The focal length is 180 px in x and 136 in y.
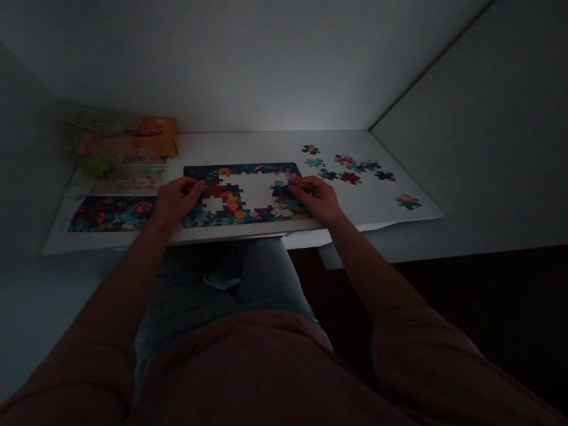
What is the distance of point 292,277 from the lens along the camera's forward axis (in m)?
0.524

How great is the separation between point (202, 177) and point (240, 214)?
0.163 metres

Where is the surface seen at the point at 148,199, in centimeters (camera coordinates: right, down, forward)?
(-30.8, -4.0, 36.1)

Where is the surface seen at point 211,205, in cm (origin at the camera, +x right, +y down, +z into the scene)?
(-16.3, -2.2, 39.3)

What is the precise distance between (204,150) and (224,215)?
268 millimetres

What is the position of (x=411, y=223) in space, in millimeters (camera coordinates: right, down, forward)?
(321, 36, 564)

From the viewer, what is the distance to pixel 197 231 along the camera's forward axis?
352 millimetres

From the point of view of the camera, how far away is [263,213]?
416 millimetres

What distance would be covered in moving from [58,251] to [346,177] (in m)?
0.706

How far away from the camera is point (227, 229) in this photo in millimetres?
374

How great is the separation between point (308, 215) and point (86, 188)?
0.514m

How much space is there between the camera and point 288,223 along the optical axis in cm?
43.2

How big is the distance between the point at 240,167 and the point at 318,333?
53.1 centimetres

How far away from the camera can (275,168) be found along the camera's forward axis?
1.643ft

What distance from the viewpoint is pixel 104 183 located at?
0.340 m

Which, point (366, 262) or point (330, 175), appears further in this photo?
point (330, 175)

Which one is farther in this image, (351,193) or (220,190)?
(351,193)

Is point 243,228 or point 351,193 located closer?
point 243,228

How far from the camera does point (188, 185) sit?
342 mm

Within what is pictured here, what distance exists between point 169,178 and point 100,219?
0.619ft

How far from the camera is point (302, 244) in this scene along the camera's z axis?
898mm
